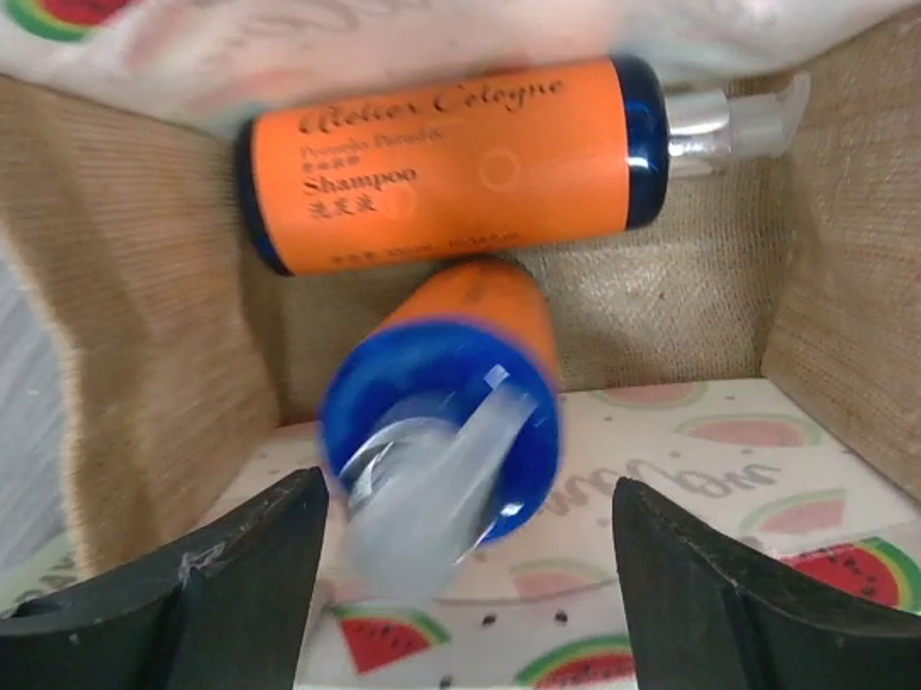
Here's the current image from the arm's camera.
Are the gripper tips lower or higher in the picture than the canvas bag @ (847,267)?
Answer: lower
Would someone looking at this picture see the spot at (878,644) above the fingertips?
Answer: no
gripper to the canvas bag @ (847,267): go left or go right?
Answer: right
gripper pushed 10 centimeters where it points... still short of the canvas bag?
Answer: no
